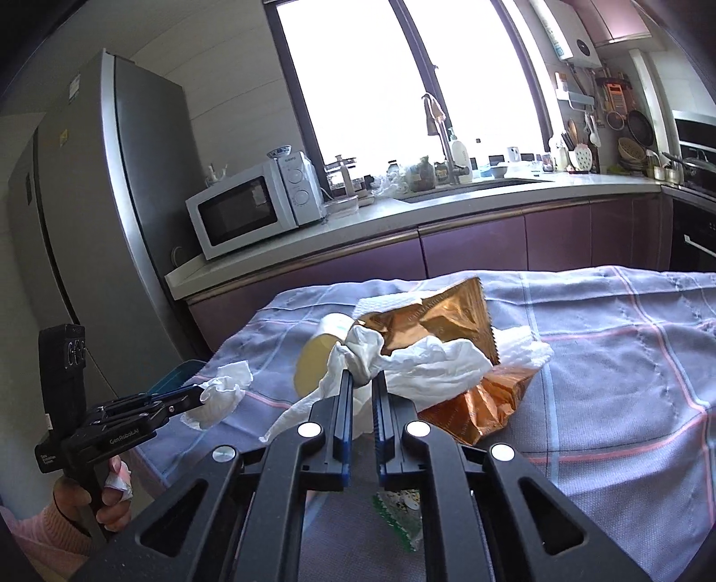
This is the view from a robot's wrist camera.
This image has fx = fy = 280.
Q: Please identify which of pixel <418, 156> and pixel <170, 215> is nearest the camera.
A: Pixel <170, 215> sits closer.
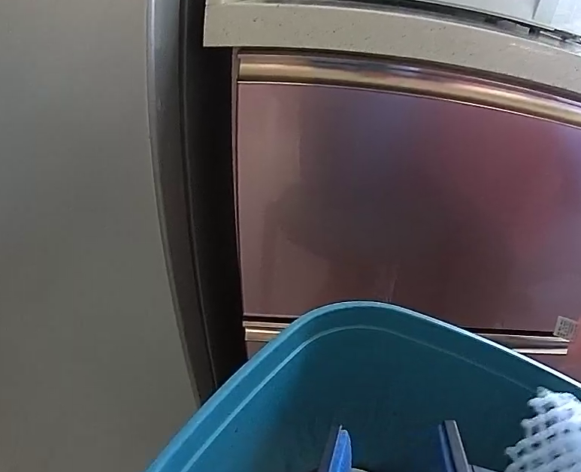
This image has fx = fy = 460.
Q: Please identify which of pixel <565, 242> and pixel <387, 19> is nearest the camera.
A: Pixel <387, 19> sits closer.
